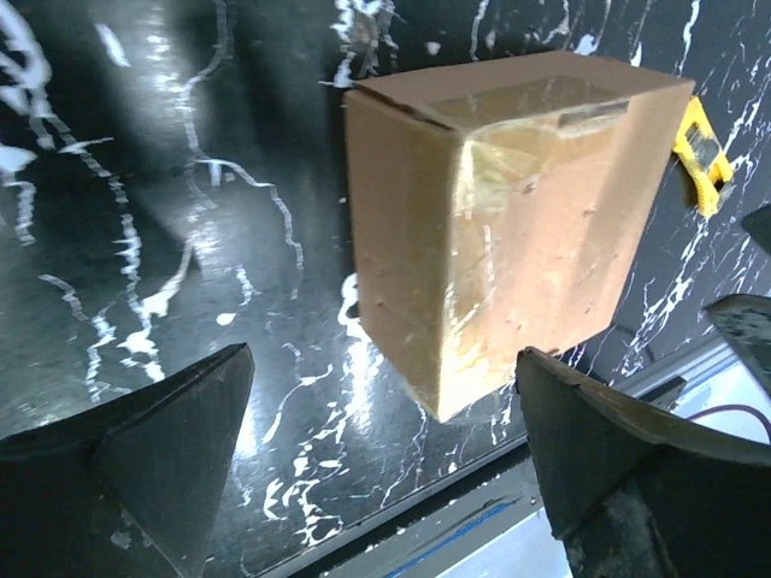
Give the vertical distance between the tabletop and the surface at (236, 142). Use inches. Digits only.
0.0

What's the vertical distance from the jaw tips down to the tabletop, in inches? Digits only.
2.3

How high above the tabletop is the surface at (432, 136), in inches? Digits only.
2.0

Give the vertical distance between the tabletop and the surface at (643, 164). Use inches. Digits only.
2.4

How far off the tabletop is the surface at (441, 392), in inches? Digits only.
2.4

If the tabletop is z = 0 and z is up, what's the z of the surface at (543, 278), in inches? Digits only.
2.4

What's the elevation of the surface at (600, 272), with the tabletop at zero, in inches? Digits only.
2.4

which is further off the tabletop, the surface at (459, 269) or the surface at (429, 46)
surface at (459, 269)

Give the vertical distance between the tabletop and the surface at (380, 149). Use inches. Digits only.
1.0

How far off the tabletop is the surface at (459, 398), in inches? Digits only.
2.4

